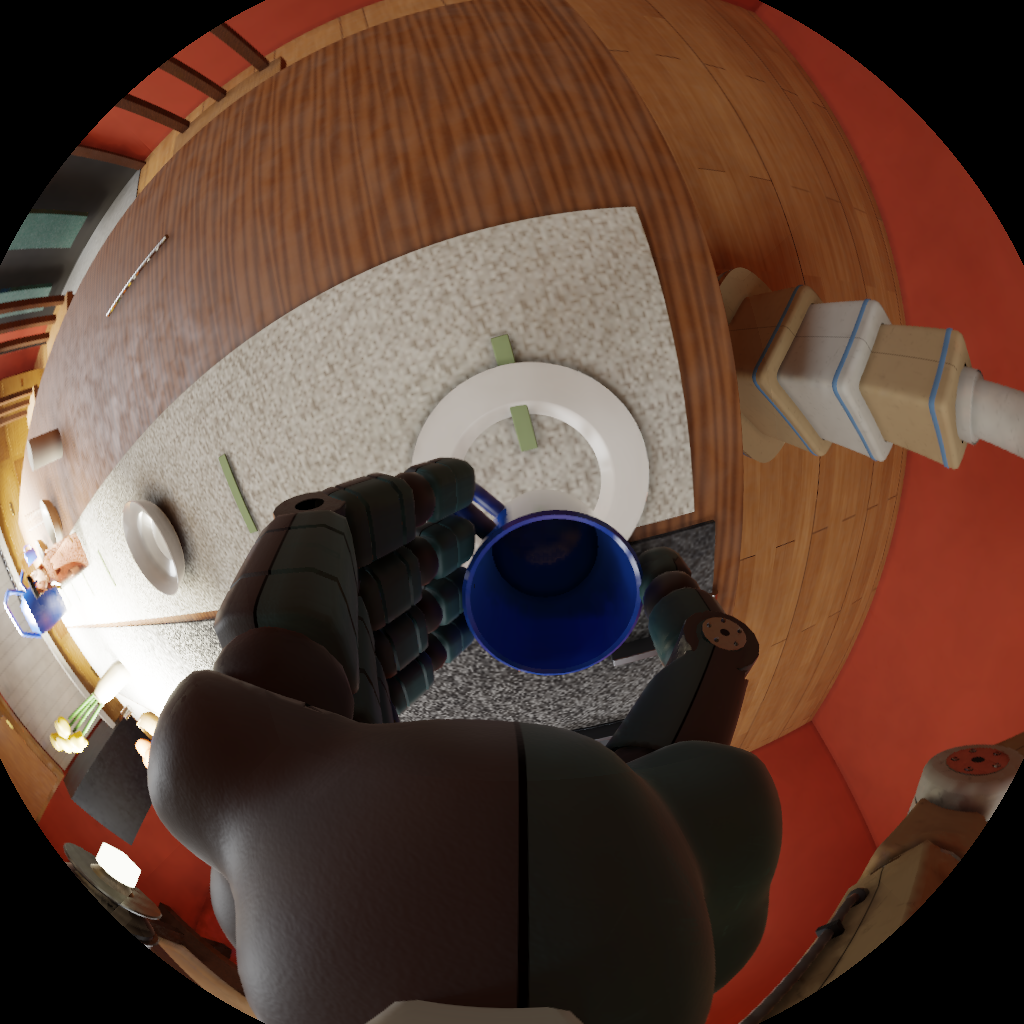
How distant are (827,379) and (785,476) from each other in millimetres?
927

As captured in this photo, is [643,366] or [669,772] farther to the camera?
[643,366]

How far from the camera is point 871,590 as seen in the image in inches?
55.64

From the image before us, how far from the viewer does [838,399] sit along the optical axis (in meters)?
0.41

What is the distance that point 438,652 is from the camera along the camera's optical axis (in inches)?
6.27

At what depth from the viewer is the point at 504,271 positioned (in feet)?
0.91

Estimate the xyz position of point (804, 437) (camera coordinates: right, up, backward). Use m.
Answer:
(0.726, 0.185, -0.618)

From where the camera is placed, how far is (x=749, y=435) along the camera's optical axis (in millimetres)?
881

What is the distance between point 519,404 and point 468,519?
0.20 m

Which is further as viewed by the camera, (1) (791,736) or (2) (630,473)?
(1) (791,736)

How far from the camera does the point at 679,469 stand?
355mm

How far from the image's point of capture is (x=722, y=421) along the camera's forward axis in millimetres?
337

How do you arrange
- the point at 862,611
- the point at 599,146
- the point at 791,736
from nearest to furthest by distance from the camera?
the point at 599,146 → the point at 862,611 → the point at 791,736

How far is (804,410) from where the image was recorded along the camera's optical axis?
0.57 meters

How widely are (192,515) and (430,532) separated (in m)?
0.55

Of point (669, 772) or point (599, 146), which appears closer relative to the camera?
point (669, 772)

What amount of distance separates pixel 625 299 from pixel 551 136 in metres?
0.22

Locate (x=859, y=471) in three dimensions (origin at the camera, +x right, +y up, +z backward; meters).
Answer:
(1.779, 0.207, -1.097)

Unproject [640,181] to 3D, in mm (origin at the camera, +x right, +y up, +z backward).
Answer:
(140, 360, -229)

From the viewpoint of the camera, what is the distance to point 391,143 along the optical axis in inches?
8.17

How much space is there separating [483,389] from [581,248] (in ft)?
0.59

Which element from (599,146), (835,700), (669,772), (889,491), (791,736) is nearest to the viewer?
(669,772)

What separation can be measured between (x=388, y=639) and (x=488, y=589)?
0.09 meters
